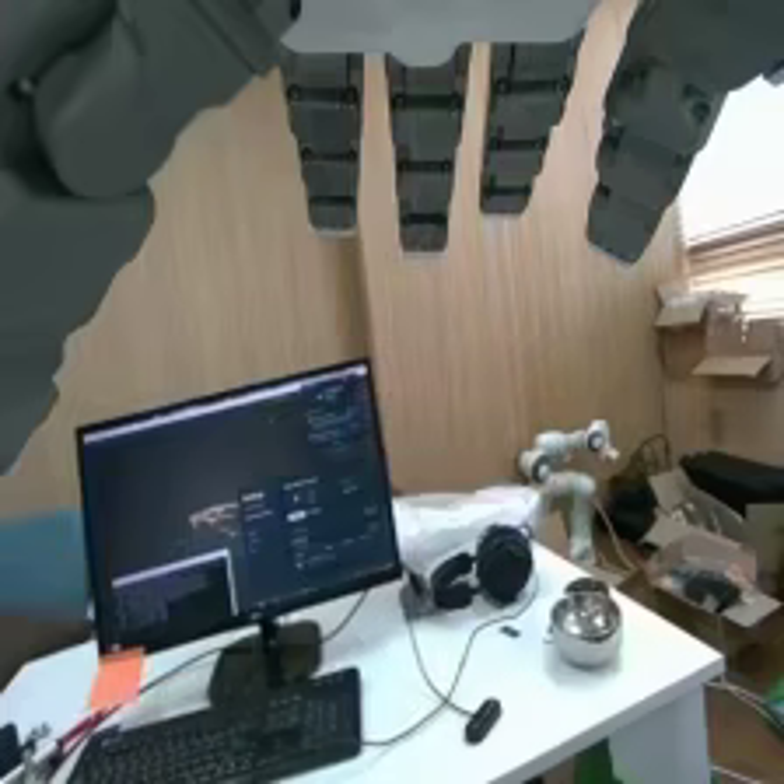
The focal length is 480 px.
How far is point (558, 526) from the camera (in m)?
2.22
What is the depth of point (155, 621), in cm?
83.6
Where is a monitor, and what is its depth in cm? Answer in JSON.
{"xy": [246, 509], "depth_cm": 87.5}
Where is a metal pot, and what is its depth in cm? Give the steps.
Location: (586, 624)
Endpoints: (551, 623), (621, 623)
Size in the image = 621 - 551 = 70 px
True size ~ 10.6 cm
Distance = focal length * true size / size in the image = 480 * 10.6 / 70 = 72.7 cm
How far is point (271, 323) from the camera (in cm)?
251.0
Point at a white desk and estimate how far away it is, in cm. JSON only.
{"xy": [523, 708], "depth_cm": 68.5}
